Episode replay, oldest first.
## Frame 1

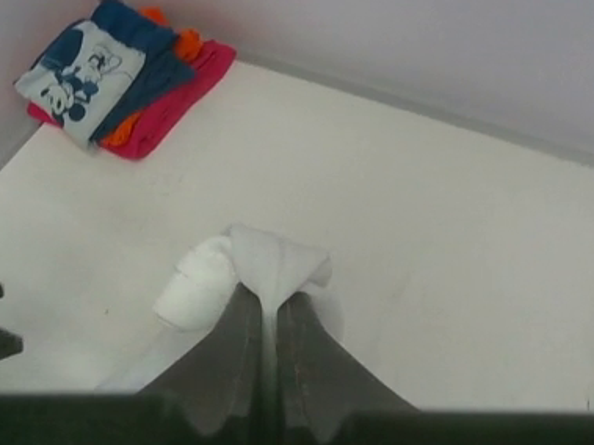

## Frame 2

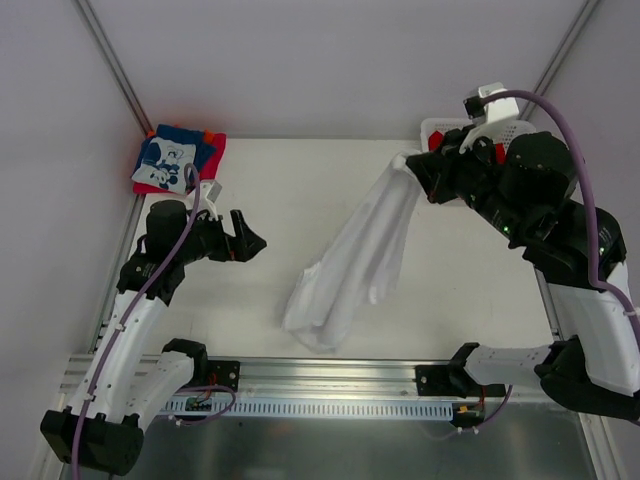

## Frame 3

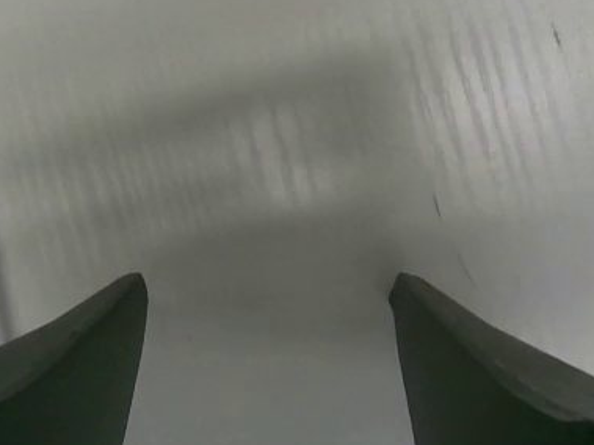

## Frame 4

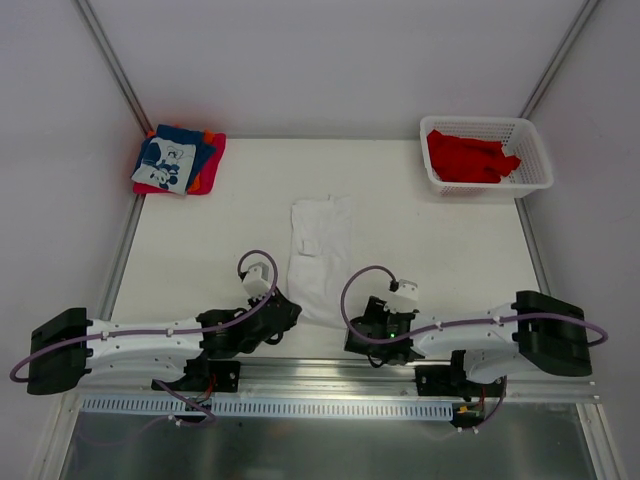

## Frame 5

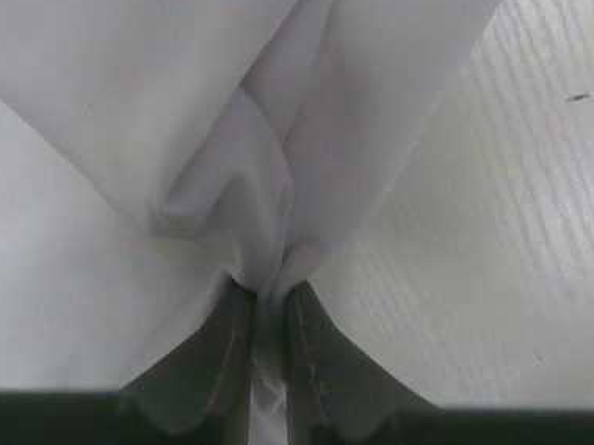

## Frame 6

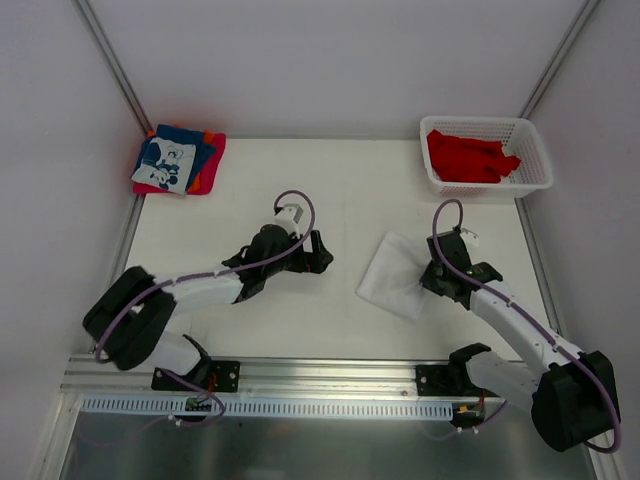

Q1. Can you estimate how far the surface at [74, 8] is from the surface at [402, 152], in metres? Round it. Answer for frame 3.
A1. around 0.10 m

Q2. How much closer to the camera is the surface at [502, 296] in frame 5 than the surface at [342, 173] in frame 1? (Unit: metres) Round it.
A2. 0.62 m

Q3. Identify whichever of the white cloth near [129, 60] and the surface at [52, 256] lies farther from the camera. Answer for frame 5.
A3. the surface at [52, 256]

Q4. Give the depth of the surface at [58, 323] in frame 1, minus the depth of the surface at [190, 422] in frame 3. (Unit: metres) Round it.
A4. 0.56 m

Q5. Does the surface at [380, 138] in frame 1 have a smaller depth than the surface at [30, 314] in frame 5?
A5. no

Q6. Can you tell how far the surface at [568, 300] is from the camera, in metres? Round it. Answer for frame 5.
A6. around 0.19 m

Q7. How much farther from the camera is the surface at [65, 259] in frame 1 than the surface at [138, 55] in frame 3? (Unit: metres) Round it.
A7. 0.62 m

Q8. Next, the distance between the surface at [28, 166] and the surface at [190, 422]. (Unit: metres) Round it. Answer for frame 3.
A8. around 0.09 m

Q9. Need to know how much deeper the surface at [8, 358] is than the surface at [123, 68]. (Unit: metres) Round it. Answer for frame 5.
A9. around 0.05 m

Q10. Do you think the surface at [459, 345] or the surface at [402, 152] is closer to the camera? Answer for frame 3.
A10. the surface at [459, 345]

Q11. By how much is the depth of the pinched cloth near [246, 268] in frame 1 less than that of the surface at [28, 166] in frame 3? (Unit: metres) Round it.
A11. 0.03 m

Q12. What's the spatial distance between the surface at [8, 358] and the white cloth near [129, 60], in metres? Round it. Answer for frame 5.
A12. around 0.13 m

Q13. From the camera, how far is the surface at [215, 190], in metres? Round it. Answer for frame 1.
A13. around 0.82 m

